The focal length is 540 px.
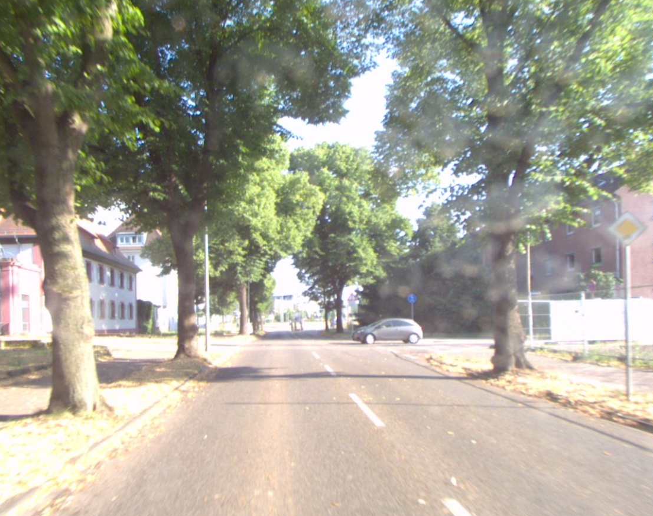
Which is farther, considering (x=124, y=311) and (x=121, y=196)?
(x=124, y=311)

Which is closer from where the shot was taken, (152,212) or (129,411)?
(129,411)

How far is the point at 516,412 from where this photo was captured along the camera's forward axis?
9.18 metres

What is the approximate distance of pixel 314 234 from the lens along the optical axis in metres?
48.3

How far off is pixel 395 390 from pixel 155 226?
10603 millimetres

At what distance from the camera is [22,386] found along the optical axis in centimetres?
1165

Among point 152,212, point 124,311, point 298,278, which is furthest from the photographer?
point 298,278

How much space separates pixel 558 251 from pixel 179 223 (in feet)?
118

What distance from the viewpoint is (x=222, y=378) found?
13.9 m

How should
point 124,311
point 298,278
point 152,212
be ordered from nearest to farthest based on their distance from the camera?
point 152,212 < point 124,311 < point 298,278

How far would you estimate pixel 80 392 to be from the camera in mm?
7038

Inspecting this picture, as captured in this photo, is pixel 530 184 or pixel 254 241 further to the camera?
pixel 254 241

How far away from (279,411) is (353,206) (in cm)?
3938

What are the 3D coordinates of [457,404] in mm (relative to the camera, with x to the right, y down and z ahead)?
(2331, 2683, 9816)

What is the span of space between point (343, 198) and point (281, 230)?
301 inches

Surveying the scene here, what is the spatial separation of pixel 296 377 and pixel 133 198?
8214 millimetres

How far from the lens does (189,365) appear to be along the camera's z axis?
15.6 meters

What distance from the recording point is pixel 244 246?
36074 millimetres

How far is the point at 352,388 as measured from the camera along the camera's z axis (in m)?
11.7

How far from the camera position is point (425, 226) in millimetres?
52575

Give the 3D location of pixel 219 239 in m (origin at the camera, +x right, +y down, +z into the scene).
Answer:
(-7.29, -1.14, 35.67)

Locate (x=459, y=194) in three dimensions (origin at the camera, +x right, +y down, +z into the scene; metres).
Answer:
(2.84, -1.35, 12.45)

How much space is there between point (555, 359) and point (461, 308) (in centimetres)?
2295
